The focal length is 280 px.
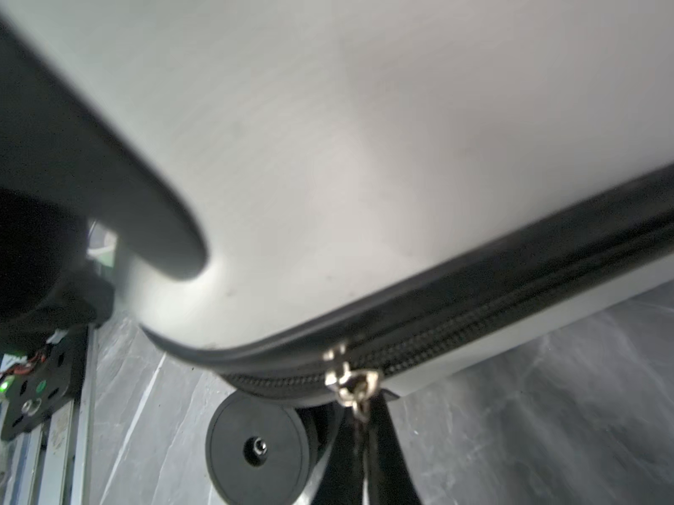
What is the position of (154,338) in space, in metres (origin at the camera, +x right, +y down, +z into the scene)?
(-0.046, 0.021, 0.078)

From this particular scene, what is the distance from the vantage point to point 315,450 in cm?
15.6

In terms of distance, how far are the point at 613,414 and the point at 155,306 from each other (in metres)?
0.200

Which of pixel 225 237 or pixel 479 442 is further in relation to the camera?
pixel 479 442

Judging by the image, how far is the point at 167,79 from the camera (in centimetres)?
3.9

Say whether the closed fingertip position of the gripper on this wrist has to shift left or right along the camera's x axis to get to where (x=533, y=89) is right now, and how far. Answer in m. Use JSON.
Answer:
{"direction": "right", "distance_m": 0.022}

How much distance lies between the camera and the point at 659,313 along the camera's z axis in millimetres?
140

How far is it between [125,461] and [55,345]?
0.554ft

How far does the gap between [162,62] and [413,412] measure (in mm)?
184

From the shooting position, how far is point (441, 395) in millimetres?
165

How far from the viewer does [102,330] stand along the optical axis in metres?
0.332

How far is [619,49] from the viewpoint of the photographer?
0.126ft

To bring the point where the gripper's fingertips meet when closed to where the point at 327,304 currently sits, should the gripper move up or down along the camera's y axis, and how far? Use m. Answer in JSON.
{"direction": "up", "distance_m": 0.037}

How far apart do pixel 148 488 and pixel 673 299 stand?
0.351 m

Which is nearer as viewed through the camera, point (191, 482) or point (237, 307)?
point (237, 307)

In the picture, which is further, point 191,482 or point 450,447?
point 191,482

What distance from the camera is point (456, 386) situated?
16.4 centimetres

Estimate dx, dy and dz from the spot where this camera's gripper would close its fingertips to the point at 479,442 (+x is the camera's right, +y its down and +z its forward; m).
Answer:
(0.068, 0.047, 0.052)

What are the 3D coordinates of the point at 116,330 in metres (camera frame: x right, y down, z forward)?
(-0.230, 0.076, 0.323)

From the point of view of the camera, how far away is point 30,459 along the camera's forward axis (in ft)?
0.891

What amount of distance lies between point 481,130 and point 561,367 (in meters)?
0.167

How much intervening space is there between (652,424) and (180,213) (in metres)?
0.208

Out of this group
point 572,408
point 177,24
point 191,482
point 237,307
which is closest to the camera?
point 177,24

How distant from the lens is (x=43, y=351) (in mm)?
322

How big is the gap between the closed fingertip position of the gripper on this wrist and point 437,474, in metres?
0.093

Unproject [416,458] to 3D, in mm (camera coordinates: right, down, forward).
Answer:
(44, 107, 155)

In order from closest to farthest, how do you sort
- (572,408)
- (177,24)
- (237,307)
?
(177,24), (237,307), (572,408)
